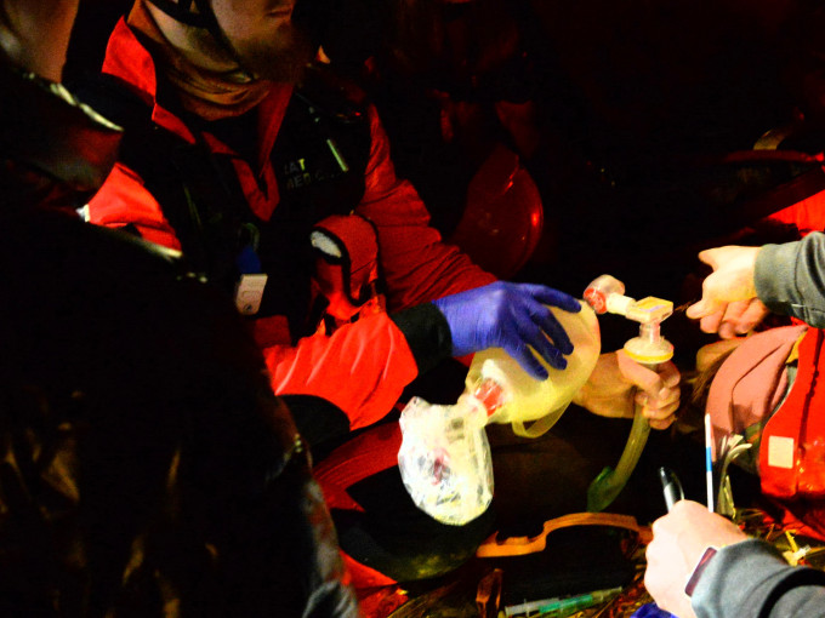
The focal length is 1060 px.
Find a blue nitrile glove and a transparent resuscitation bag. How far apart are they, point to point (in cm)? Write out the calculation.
Blue nitrile glove: pixel (510, 322), depth: about 123.2 cm
Transparent resuscitation bag: pixel (483, 401), depth: about 125.8 cm
Difference across the image: about 10.1 cm
Depth difference = 125.8 - 123.2 = 2.6 cm
Total distance = sqrt(difference across the image^2 + depth difference^2) = sqrt(10.1^2 + 2.6^2) = 10.4 cm
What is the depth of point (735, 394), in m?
1.428
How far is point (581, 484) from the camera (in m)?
1.508
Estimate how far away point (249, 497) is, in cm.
62.9
